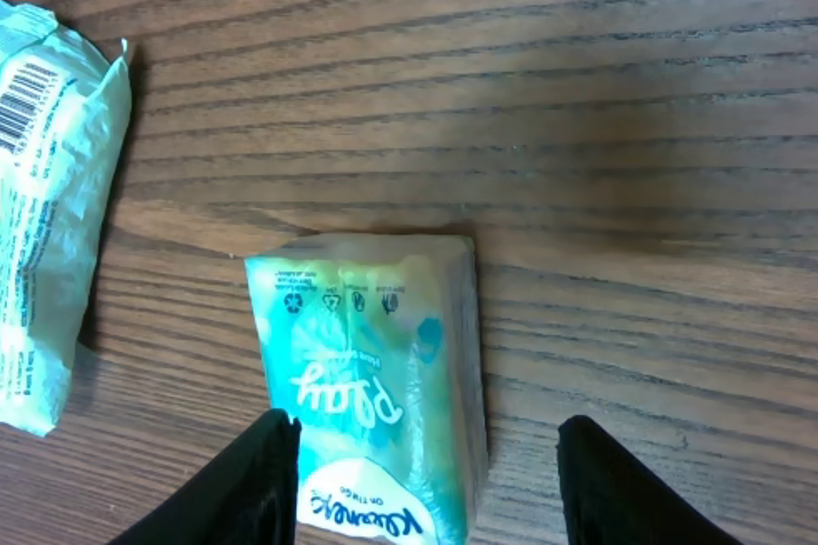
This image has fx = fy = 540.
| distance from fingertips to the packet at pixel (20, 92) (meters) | 0.139 |
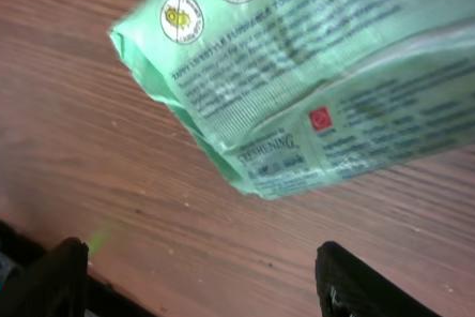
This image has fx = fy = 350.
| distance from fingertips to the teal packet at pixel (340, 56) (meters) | 0.062 |
